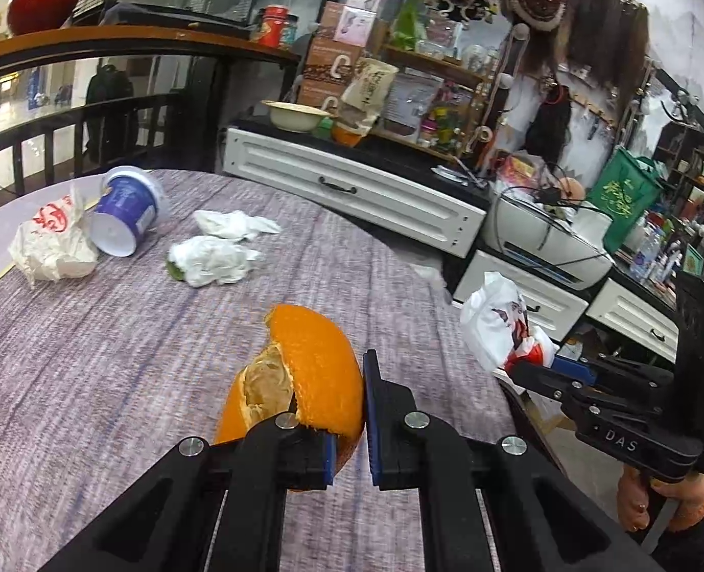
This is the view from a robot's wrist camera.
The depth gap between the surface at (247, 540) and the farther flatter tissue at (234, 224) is 12.0 in.
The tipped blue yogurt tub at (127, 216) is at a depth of 9.5 in.
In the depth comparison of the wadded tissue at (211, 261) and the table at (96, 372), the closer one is the table.
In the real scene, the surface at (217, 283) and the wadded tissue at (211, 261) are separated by 1.1 in, point to point.
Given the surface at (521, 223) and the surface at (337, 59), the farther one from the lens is the surface at (337, 59).
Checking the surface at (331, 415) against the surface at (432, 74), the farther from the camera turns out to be the surface at (432, 74).
